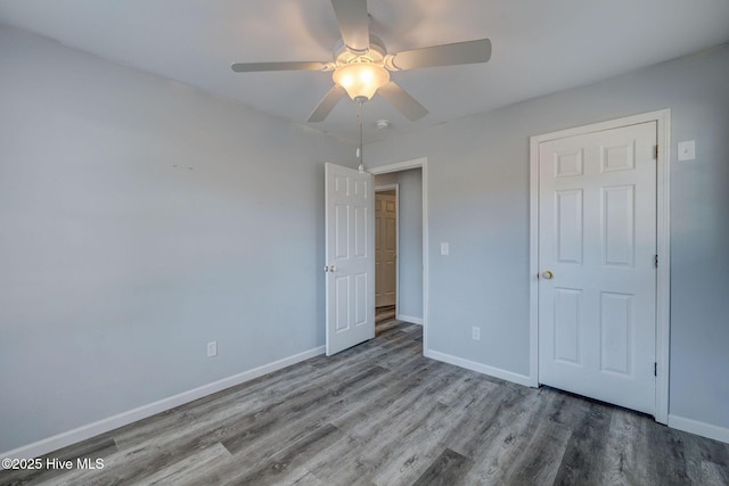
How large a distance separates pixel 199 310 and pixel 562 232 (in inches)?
116

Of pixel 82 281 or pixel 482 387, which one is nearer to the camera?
pixel 82 281

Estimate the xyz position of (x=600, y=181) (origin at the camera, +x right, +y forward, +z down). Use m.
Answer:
(1.75, 2.27, -0.45)

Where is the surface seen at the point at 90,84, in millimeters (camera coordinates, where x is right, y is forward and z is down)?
(-1749, 1961, -1011)

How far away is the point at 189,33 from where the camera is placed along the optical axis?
5.79 ft

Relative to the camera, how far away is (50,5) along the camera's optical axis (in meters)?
1.56

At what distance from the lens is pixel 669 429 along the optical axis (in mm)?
1996

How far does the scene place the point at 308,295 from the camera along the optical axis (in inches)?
127

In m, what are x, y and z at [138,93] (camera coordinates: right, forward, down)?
(-1.57, 2.14, -1.04)

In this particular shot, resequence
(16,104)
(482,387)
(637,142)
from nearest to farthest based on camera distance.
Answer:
(16,104) < (637,142) < (482,387)

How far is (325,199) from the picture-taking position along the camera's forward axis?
325cm

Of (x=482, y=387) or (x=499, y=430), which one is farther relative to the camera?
(x=482, y=387)

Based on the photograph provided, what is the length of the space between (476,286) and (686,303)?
1374 mm

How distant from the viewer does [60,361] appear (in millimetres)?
1862

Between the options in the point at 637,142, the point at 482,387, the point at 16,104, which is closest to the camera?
the point at 16,104

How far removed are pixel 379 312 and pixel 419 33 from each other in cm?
410

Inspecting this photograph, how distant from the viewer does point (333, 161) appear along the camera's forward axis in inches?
138

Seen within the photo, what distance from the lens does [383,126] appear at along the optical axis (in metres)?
3.18

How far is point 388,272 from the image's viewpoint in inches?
217

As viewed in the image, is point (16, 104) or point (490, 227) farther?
point (490, 227)

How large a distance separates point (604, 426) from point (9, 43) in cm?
429

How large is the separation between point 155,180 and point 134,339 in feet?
3.70

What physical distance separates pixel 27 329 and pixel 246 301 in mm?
1307
